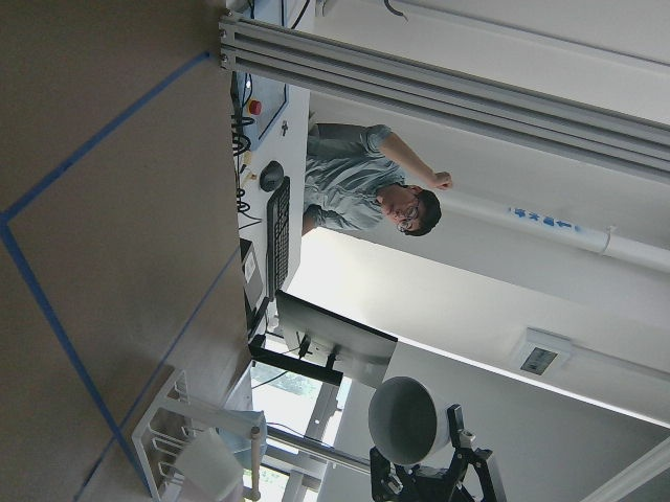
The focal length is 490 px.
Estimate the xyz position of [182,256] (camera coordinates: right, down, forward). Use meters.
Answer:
(-0.227, 0.004, 0.724)

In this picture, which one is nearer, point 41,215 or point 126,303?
point 41,215

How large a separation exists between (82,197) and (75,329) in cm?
15.1

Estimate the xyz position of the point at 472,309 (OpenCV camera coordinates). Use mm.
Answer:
(754, 305, 2679)

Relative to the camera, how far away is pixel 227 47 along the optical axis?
635mm

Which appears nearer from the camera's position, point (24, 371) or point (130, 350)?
point (24, 371)

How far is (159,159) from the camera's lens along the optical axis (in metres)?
0.590

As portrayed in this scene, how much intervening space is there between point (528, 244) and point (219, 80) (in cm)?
228.4

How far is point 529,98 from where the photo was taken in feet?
1.879

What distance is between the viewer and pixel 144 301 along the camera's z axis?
0.656 meters

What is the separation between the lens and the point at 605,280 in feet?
8.229

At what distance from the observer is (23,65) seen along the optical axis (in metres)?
0.370

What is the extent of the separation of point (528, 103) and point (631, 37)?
6.935 feet

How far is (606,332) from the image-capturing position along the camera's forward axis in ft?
8.177

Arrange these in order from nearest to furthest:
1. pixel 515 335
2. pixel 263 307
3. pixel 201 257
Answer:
pixel 201 257 → pixel 263 307 → pixel 515 335

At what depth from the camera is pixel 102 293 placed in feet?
1.823

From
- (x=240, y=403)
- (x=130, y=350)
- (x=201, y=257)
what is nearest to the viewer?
(x=130, y=350)

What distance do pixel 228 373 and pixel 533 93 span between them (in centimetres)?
85.6

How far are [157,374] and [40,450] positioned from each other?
237 mm

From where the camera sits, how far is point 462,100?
23.20 inches

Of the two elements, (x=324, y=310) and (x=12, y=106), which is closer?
(x=12, y=106)

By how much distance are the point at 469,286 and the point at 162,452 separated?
78.60 inches

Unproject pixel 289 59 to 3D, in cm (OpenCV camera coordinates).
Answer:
(-5.9, -24.8, 61.9)
